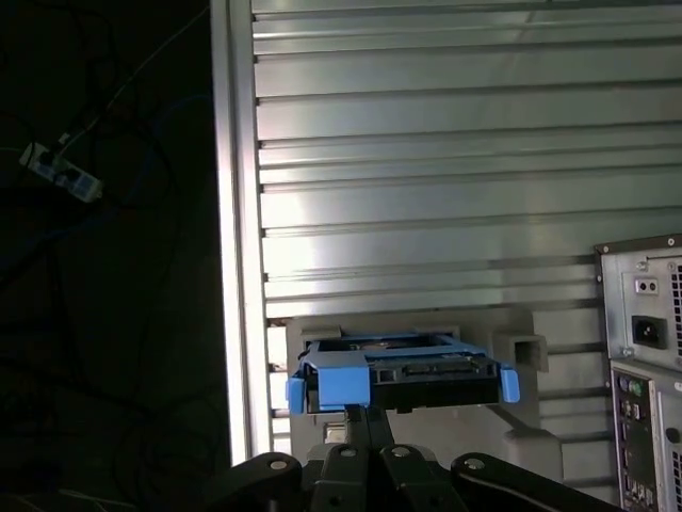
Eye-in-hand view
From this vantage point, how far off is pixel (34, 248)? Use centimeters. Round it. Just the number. 118
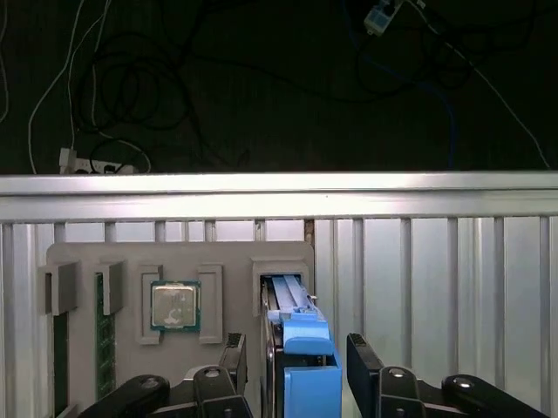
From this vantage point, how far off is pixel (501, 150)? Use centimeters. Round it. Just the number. 115
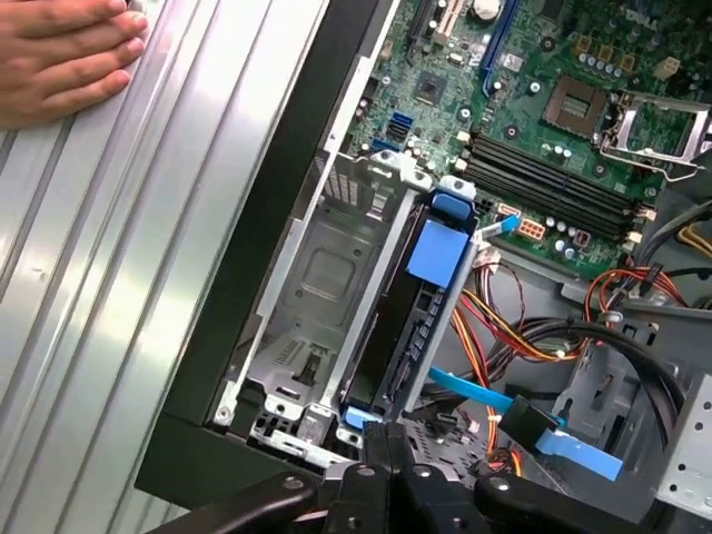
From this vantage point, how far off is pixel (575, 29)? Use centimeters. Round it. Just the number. 34
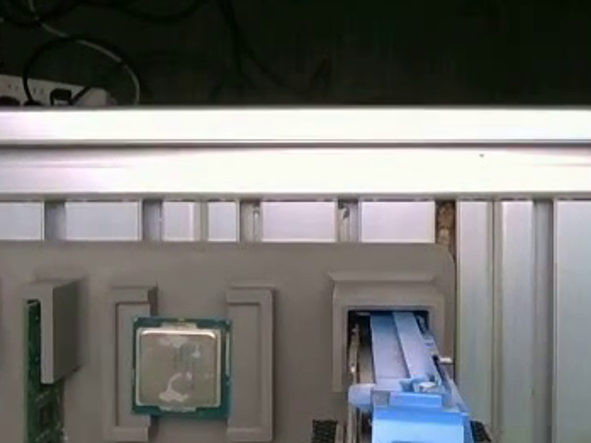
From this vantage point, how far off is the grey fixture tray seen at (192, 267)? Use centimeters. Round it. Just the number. 27
